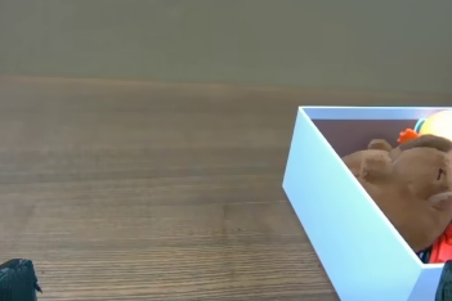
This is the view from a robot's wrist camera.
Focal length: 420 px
Input: How far forward must the end effector still travel before its fingertips draw level with the brown teddy at (411,175)?
Output: About 18.9 cm
Input: The brown teddy at (411,175) is on the left or the right of the end effector?
Output: Right
